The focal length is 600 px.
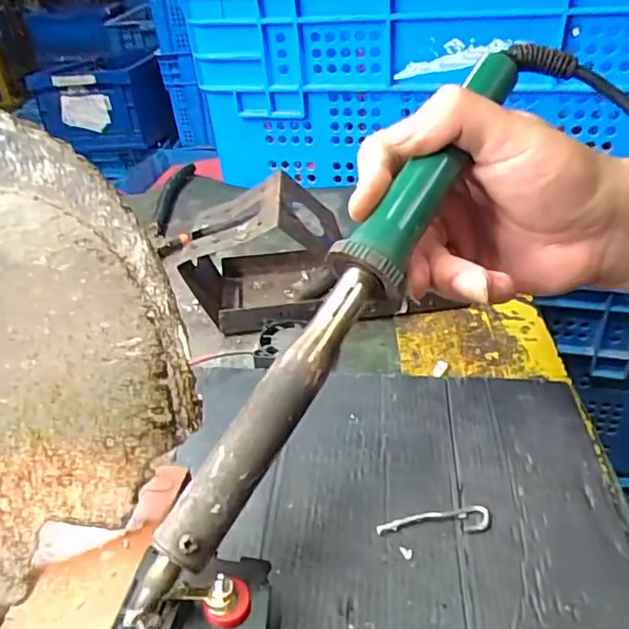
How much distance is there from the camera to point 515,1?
1.691 feet

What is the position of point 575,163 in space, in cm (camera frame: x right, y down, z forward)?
(10.4, -6.0, 23.9)

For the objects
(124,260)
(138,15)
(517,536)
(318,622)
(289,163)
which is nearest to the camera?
(124,260)

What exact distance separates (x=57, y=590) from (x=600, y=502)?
0.22m

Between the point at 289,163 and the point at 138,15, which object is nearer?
the point at 289,163

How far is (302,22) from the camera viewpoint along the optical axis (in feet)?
1.87

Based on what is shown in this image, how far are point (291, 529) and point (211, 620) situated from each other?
0.199 feet

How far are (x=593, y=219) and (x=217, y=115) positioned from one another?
0.49 meters

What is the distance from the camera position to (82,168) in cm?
17.3

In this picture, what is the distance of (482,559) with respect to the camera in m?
0.24

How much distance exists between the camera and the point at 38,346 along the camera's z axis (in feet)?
0.69

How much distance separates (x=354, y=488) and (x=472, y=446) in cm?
6.1

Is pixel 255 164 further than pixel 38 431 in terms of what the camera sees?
Yes

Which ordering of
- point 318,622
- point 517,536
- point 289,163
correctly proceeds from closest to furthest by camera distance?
point 318,622, point 517,536, point 289,163

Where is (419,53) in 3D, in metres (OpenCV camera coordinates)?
(0.099, -0.246, 0.562)

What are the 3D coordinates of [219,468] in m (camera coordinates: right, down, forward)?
(-0.032, 0.052, 0.200)

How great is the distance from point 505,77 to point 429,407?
164 millimetres

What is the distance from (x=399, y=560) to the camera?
0.795 ft

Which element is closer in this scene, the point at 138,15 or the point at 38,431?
the point at 38,431

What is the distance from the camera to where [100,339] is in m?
0.22

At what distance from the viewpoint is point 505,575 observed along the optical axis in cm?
23.4

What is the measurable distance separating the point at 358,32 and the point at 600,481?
46.2 cm

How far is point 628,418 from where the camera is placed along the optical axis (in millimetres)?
745
